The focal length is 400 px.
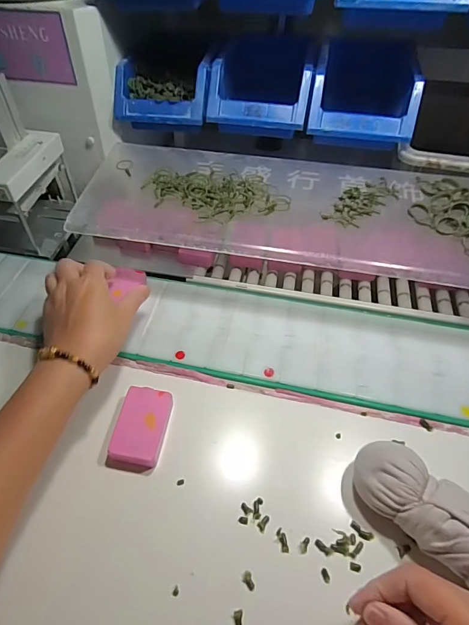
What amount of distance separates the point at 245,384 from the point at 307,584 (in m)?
0.17

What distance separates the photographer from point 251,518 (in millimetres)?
330

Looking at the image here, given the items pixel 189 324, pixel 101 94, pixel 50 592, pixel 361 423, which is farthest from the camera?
pixel 101 94

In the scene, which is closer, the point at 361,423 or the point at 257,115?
the point at 361,423

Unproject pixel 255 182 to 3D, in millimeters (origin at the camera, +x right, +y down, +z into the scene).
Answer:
(23, -151, 459)

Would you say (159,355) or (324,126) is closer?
(159,355)

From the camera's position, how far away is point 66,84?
489mm

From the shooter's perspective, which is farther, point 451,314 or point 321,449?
point 451,314

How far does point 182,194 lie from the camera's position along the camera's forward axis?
0.45 m

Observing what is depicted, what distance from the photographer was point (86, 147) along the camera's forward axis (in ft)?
1.81

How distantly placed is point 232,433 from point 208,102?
39.8 centimetres

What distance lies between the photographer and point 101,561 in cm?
32.5

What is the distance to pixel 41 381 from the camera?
30.8 cm

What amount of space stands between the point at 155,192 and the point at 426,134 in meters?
0.45

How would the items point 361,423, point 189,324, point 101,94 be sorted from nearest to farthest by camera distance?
point 361,423
point 189,324
point 101,94

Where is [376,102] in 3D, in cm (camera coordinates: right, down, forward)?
(21.0, -31.5, 60.2)

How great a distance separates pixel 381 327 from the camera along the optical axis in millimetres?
451

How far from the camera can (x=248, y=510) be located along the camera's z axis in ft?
1.09

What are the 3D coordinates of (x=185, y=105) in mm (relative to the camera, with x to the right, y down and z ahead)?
(-64, -268, 506)

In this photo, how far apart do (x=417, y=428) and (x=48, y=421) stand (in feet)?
1.10

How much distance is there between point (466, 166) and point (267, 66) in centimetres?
35.6

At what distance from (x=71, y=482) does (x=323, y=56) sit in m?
0.56

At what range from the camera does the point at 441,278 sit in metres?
0.39
